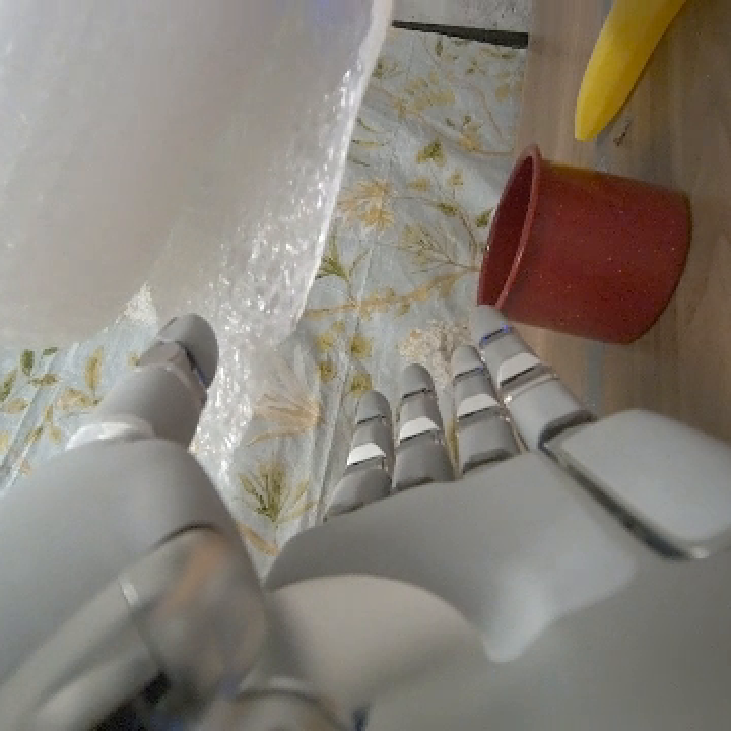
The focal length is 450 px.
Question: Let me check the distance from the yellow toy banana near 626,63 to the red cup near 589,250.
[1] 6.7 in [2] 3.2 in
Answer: 1

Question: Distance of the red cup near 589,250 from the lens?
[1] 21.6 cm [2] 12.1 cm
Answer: 1

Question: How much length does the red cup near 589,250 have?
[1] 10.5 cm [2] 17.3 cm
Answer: 1

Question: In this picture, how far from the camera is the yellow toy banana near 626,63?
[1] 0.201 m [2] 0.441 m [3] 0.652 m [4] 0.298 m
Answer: 4

